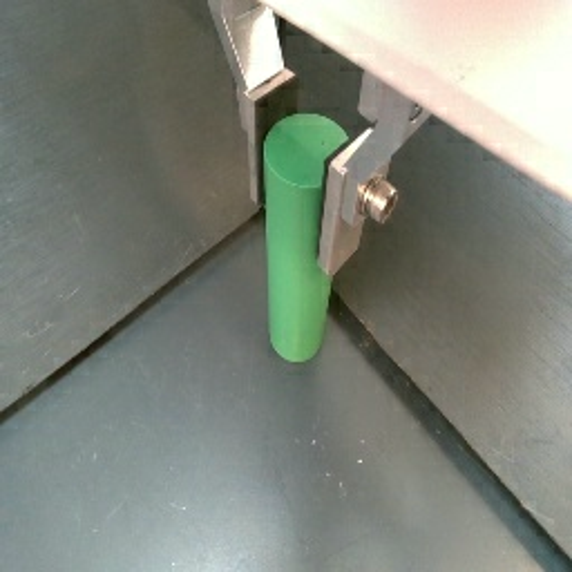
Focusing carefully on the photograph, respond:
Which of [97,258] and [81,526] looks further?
[97,258]

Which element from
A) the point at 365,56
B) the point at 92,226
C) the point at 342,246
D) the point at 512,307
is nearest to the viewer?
the point at 365,56

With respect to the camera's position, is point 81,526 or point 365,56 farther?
point 81,526

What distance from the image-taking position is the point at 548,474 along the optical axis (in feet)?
0.50

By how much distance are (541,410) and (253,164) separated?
151 mm

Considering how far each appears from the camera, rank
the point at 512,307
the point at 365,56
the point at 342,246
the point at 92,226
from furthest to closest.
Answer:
the point at 92,226 → the point at 512,307 → the point at 342,246 → the point at 365,56

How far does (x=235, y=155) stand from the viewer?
9.15 inches

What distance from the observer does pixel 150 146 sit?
206 millimetres

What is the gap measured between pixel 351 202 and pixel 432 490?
0.12 metres

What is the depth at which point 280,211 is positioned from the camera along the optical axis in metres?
0.14

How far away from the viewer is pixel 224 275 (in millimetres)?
229

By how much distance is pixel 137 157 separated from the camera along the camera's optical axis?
8.01 inches

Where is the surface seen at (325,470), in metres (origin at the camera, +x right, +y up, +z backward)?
(0.023, -0.069, -0.175)

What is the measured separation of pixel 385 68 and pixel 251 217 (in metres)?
0.18

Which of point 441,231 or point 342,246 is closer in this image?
point 342,246

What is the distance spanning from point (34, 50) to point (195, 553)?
20.3cm

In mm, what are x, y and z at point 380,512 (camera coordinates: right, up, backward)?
(49, -81, -166)

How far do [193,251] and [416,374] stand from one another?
143 millimetres

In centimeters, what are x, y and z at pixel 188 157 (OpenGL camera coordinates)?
(-5.6, 6.1, -21.7)

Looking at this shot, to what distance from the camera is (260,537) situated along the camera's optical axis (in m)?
0.16

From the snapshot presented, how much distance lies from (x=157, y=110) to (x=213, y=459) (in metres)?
0.15

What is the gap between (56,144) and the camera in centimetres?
18.4

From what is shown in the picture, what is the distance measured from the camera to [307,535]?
162 millimetres
